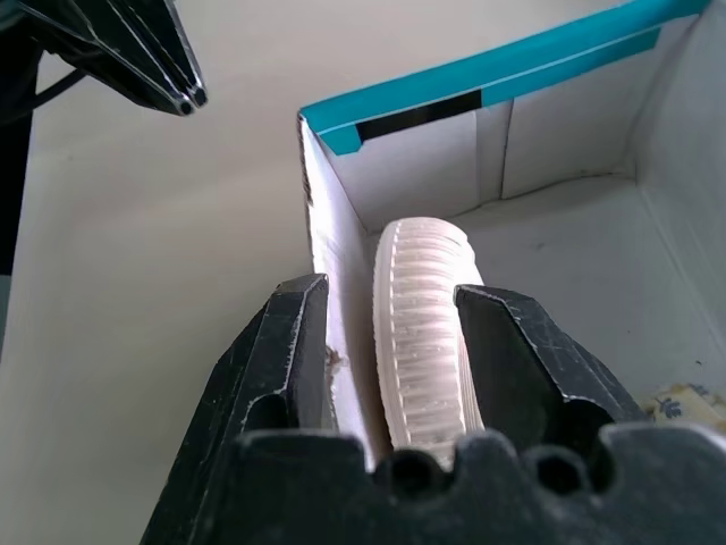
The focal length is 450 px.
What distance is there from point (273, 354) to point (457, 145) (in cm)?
12.8

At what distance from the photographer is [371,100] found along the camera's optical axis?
0.142 m

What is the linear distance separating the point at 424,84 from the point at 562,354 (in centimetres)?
10.2

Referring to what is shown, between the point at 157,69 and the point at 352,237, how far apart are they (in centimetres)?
8.6

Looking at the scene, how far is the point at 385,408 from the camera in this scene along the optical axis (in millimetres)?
135

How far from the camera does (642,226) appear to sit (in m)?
0.188

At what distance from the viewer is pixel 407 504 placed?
52mm

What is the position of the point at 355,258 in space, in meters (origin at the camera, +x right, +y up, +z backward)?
(0.000, 0.005, -0.174)

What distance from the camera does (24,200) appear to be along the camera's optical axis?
0.277 meters

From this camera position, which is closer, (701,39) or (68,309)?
(701,39)

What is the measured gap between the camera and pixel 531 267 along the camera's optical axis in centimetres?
19.2

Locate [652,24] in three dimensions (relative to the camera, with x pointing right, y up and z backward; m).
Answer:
(0.093, 0.077, -0.139)

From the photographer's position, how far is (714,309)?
0.164 metres

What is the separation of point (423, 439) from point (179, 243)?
0.165 m

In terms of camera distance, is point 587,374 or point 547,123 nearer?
point 587,374

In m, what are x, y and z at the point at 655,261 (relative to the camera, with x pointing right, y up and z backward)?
(0.121, 0.004, -0.180)

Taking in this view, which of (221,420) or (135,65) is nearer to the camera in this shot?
(221,420)

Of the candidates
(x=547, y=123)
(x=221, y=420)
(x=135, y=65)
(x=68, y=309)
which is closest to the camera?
(x=221, y=420)

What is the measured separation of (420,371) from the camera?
13.8 cm

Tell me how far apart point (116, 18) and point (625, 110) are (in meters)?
0.176

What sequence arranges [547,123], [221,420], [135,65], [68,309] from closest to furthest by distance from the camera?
[221,420] → [135,65] → [547,123] → [68,309]

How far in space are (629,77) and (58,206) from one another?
0.301m

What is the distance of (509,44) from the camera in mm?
137
